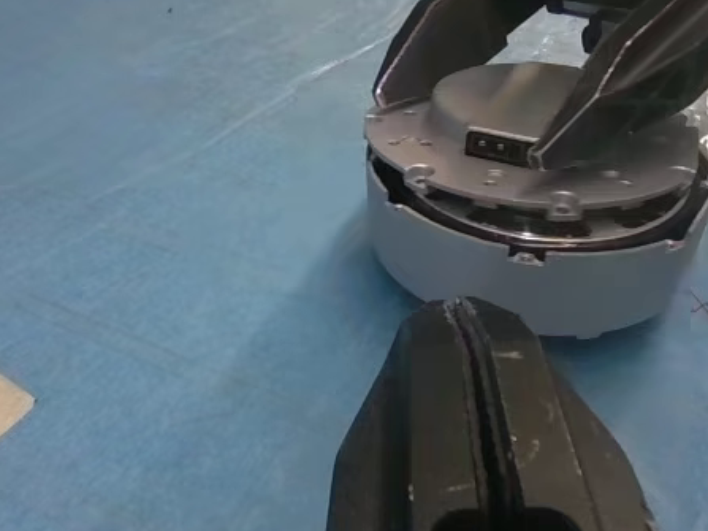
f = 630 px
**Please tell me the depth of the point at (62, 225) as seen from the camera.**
0.204 meters

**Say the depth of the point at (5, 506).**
0.131 meters

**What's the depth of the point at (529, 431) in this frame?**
0.065 meters

